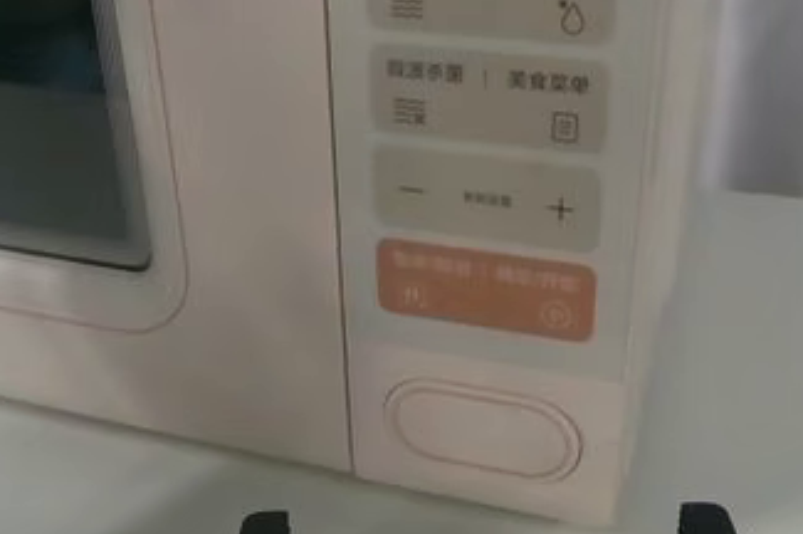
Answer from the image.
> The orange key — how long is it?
Judging from the image, the orange key is about 2.3 inches long.
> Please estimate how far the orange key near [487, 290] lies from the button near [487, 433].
The estimated distance from the button to the orange key is 1.9 inches.
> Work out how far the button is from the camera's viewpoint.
The button has a depth from the camera of 10.8 inches.
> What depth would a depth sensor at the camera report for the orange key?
The orange key has a depth from the camera of 10.0 inches.
